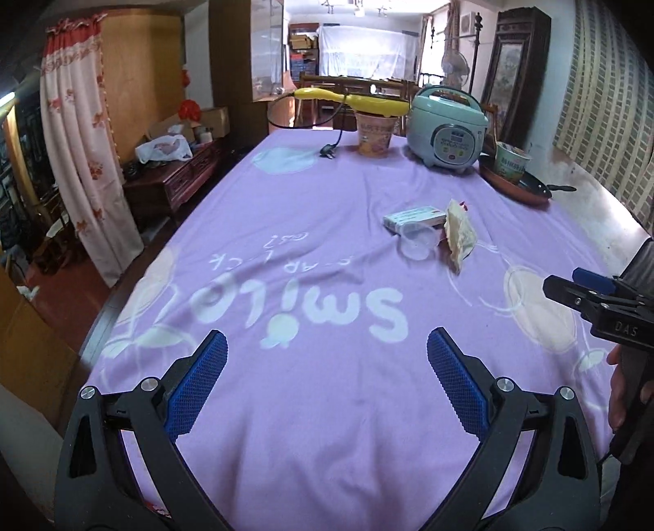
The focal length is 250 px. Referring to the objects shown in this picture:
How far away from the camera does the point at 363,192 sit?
449 mm

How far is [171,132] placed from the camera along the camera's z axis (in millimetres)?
1436

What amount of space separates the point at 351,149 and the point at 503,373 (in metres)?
0.61

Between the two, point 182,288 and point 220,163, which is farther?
point 220,163

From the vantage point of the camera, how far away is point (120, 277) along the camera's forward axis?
53.83 inches

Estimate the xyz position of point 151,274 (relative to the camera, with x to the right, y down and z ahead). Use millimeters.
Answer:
(-232, 18, 271)

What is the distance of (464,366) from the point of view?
7.7 cm

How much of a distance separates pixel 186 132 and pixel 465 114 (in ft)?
6.28

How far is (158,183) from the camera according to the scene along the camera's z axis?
1277mm

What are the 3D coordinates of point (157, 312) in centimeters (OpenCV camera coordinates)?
(-19.0, 5.8, 23.1)

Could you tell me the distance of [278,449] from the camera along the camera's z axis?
156mm

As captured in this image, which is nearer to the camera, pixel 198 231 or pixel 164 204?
pixel 198 231

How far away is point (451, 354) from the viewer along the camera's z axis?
0.09 meters

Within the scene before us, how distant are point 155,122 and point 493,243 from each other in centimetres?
231.4

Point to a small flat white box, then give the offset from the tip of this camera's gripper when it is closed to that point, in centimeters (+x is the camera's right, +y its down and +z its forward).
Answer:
(415, 217), offset (13.4, -10.2, 23.2)

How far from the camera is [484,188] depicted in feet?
1.70

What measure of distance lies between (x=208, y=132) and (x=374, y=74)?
3.65 metres

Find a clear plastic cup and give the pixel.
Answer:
(417, 245)

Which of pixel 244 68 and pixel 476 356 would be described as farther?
pixel 244 68
